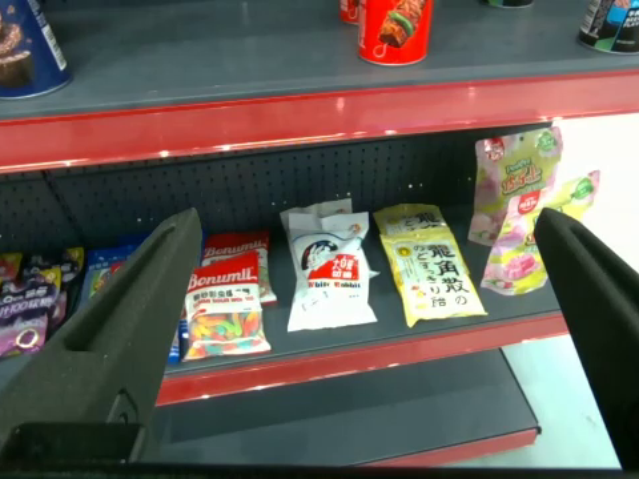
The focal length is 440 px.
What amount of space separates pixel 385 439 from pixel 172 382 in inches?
23.07

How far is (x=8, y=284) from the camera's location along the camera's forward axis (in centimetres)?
76.7

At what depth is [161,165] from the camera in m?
0.77

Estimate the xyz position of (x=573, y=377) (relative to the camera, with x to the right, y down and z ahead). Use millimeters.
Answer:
(715, 389, 1207)

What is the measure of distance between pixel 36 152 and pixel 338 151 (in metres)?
0.53

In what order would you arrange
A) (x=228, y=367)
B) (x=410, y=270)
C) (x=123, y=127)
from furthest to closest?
(x=410, y=270) > (x=228, y=367) > (x=123, y=127)

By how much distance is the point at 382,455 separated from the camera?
3.238 feet

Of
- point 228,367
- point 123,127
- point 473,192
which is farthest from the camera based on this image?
point 473,192

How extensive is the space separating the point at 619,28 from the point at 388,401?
36.15 inches

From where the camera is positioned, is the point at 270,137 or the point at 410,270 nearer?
the point at 270,137

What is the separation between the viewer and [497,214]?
79.8cm

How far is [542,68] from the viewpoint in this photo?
0.39 meters

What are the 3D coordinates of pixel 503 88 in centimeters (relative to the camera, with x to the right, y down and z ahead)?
(16.6, -13.6, 38.7)

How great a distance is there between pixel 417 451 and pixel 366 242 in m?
0.53

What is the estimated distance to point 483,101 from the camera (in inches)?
15.31

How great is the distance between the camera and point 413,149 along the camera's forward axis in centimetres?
83.5

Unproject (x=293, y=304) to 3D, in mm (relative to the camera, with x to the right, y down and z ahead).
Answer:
(-44, 110, 744)

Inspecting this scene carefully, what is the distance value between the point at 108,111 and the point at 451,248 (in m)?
0.65

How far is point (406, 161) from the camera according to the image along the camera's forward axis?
849 mm

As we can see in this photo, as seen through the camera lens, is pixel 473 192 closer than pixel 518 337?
No

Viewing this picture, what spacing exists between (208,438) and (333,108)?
35.57 inches

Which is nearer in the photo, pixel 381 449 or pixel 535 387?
pixel 381 449

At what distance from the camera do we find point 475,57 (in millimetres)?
408
